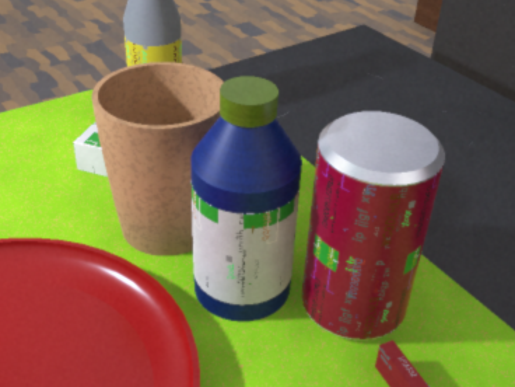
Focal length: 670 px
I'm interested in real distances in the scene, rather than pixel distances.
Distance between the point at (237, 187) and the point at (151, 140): 0.07 m
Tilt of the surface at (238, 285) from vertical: 0°
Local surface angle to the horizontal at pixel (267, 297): 89°
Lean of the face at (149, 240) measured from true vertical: 7°
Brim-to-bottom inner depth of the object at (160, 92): 0.10 m
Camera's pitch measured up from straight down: 52°
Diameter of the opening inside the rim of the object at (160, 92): 0.07 m
